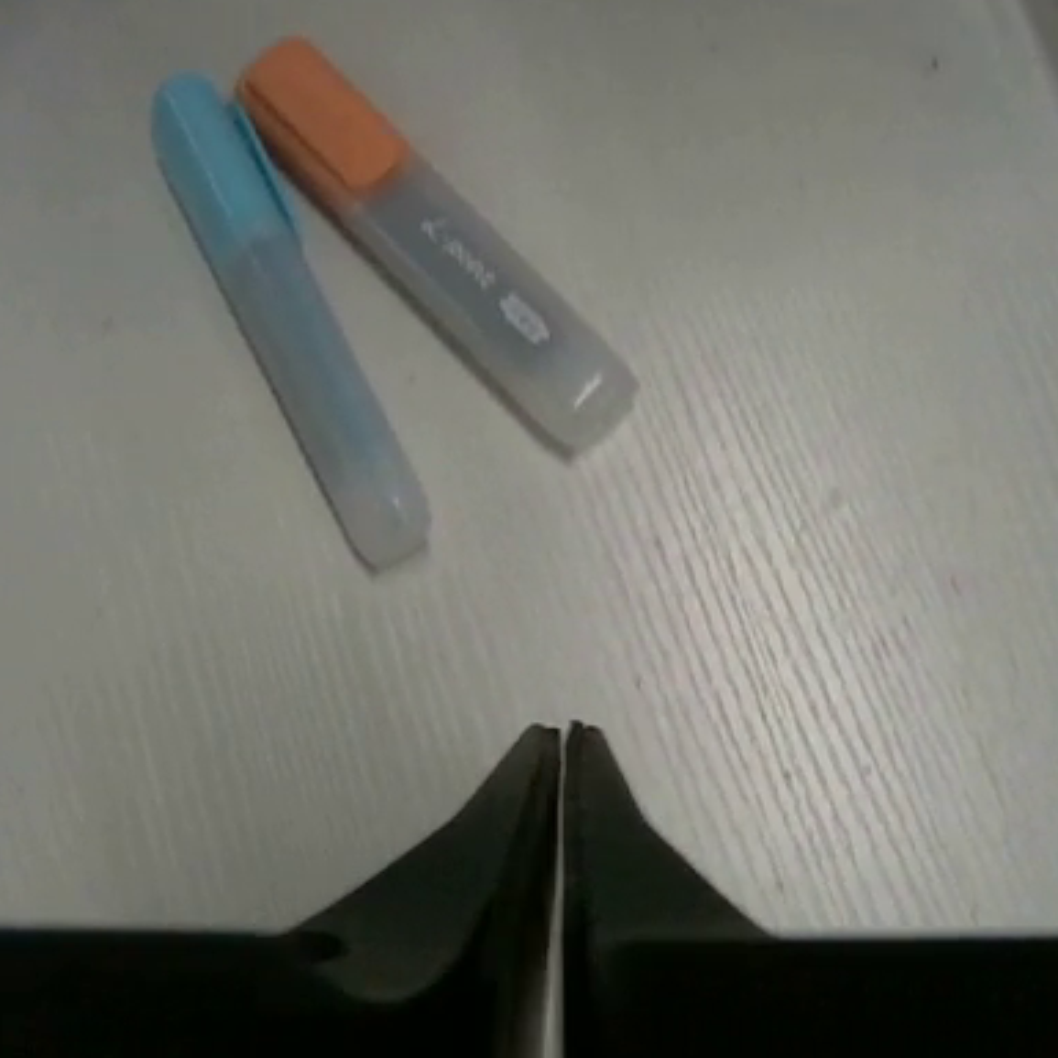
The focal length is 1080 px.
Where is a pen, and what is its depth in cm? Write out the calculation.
Location: (218, 177)
Edges: (171, 79), (408, 554)
Apparent size = √((408 - 171)² + (554 - 79)²) = 531 px
True size ≈ 11.9 cm
Distance from the camera = focal length × true size / apparent size = 1080 × 11.9 / 531 = 24.2 cm
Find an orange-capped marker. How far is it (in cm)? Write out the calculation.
Location: (336, 144)
Edges: (255, 63), (611, 425)
Apparent size = √((611 - 255)² + (425 - 63)²) = 508 px
True size ≈ 11.6 cm
Distance from the camera = focal length × true size / apparent size = 1080 × 11.6 / 508 = 24.7 cm
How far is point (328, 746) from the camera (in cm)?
23.4
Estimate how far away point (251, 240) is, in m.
0.230
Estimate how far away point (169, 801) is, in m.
0.232
